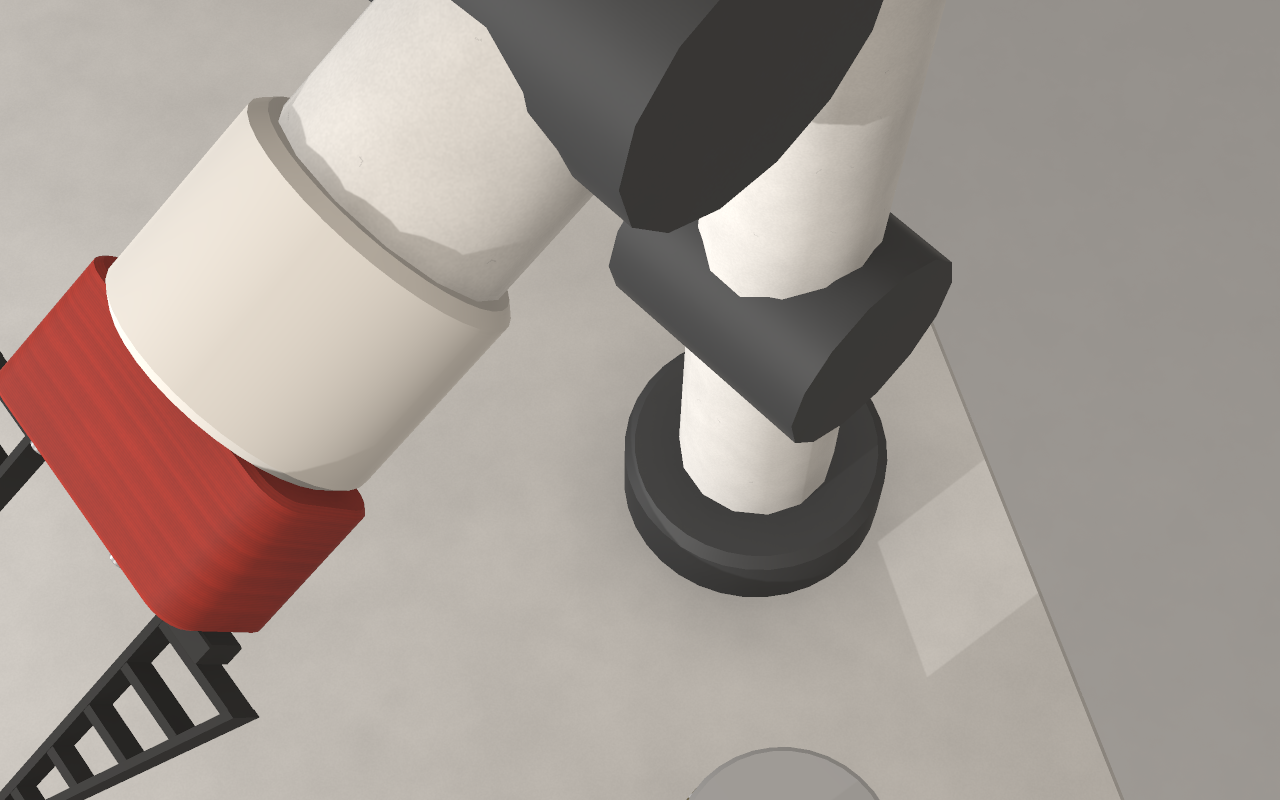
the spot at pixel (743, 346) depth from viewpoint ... 68 cm
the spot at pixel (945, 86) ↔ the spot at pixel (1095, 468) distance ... 44 cm
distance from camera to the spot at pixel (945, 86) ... 210 cm
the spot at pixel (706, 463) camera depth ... 79 cm
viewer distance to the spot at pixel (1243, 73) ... 211 cm
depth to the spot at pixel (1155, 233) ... 202 cm
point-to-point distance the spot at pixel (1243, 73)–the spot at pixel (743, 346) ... 157 cm
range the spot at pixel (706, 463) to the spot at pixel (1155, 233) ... 133 cm
